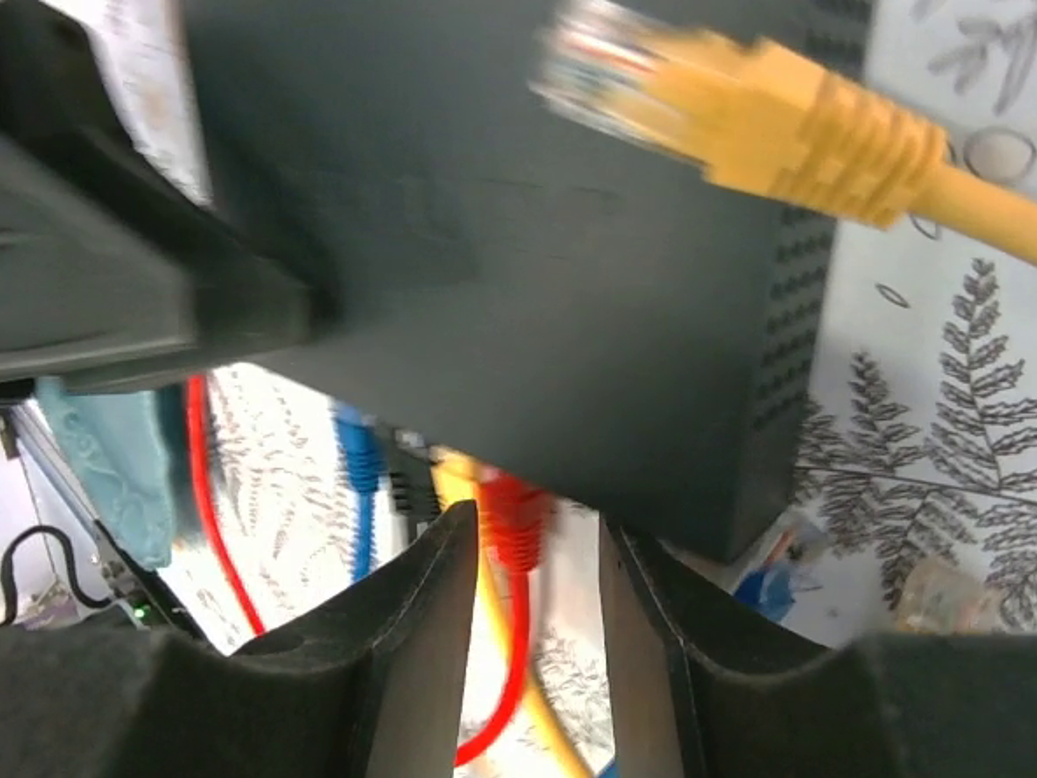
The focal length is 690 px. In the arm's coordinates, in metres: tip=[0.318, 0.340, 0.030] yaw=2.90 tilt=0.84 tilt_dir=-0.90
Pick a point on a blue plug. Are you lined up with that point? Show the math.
Blue plug: pixel (359, 463)
Where the gripper would land if lowered vertically: (537, 516)
Error right in the picture ≈ -0.065 m
Error up in the picture ≈ -0.008 m, ignoring height (the point only appears above the landing spot because of the viewpoint)
Picture right, in the arm's axes = (cos(yaw), sin(yaw)) = (cos(2.90), sin(2.90)) = (-0.971, 0.239)
Picture up, in the arm's axes = (-sin(yaw), cos(yaw)) = (-0.239, -0.971)
Move = error right × picture right + error up × picture up = -0.065 × (-0.971, 0.239) + (-0.008) × (-0.239, -0.971) = (0.065, -0.008) m
New position = tip + move = (0.318, 0.340) + (0.065, -0.008) = (0.383, 0.332) m
Length of the move = √(0.065² + (-0.008)²) = 0.065 m
Lined up (within 0.02 m)? 0.065 ≥ 0.02, so no
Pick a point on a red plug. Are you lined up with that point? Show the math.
Red plug: pixel (510, 509)
Where the gripper would land if lowered vertically: (537, 516)
Error right in the picture ≈ -0.010 m
Error up in the picture ≈ -0.004 m
Picture right, in the arm's axes = (cos(yaw), sin(yaw)) = (cos(2.90), sin(2.90)) = (-0.971, 0.239)
Picture up, in the arm's axes = (-sin(yaw), cos(yaw)) = (-0.239, -0.971)
Move = error right × picture right + error up × picture up = -0.010 × (-0.971, 0.239) + (-0.004) × (-0.239, -0.971) = (0.011, 0.001) m
New position = tip + move = (0.318, 0.340) + (0.011, 0.001) = (0.329, 0.341) m
Length of the move = √(0.011² + 0.001²) = 0.011 m
Lined up (within 0.02 m)? 0.011 < 0.02, so yes
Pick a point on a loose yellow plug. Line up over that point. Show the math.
Loose yellow plug: pixel (754, 123)
Where the gripper would land if lowered vertically: (537, 516)
Error right in the picture ≈ 0.052 m
Error up in the picture ≈ 0.077 m
Picture right, in the arm's axes = (cos(yaw), sin(yaw)) = (cos(2.90), sin(2.90)) = (-0.971, 0.239)
Picture up, in the arm's axes = (-sin(yaw), cos(yaw)) = (-0.239, -0.971)
Move = error right × picture right + error up × picture up = 0.052 × (-0.971, 0.239) + 0.077 × (-0.239, -0.971) = (-0.069, -0.062) m
New position = tip + move = (0.318, 0.340) + (-0.069, -0.062) = (0.249, 0.278) m
Length of the move = √((-0.069)² + (-0.062)²) = 0.093 m
Lined up before the move (within 0.02 m)? 0.093 ≥ 0.02, so no
